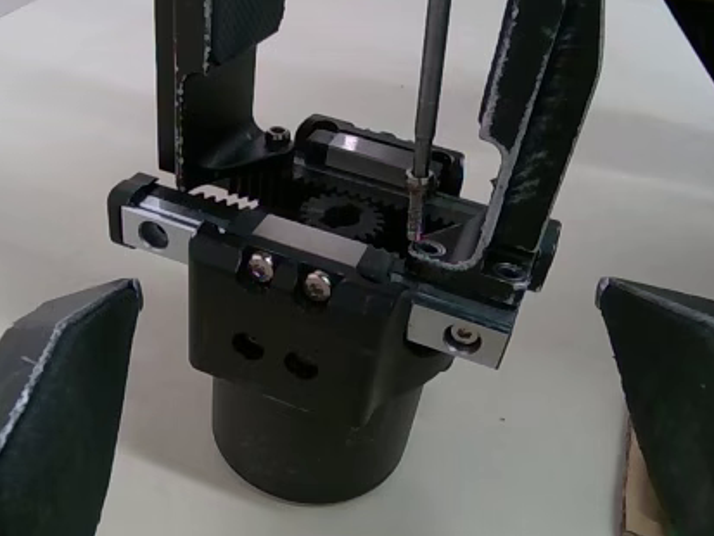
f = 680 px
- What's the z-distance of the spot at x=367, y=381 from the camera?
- 11.1 cm
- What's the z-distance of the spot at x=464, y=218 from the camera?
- 12.8 cm
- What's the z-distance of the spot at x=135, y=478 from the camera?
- 14.5 cm
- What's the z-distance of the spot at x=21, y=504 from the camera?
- 6.2 cm
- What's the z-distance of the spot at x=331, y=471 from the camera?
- 14.1 cm
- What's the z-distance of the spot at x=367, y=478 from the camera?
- 14.8 cm
